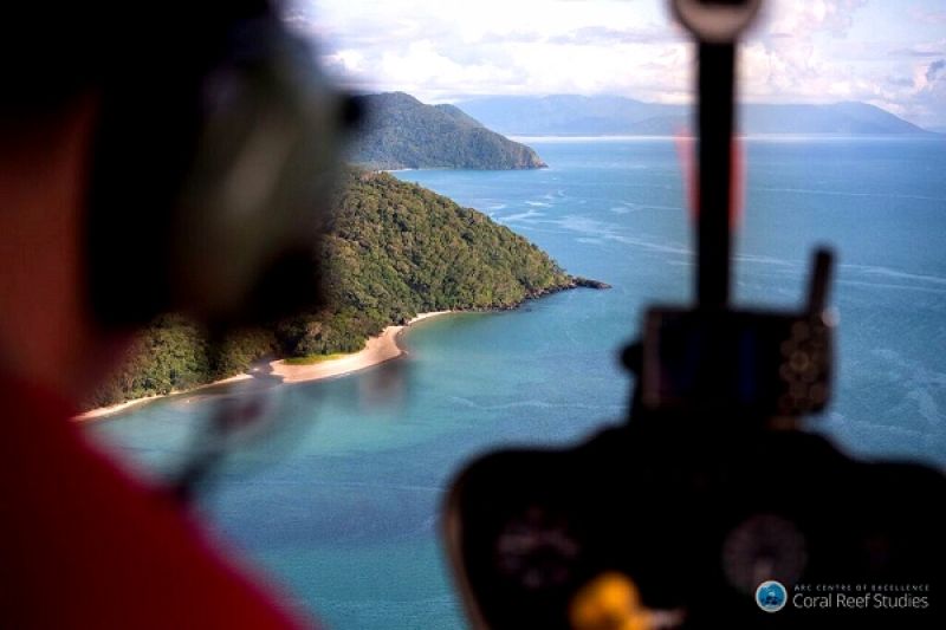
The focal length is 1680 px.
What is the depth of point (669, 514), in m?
0.674
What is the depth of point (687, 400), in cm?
65.9
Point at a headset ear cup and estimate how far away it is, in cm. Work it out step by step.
Pixel: (134, 202)
Edge pixels: (120, 325), (148, 91)
Span in pixels = √((148 - 120)² + (325 - 91)²) = 236 px
Actual span ≈ 9.5 cm
Depth = focal length × actual span / span in pixels = 1680 × 9.5 / 236 = 67.6 cm
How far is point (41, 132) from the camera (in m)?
0.663
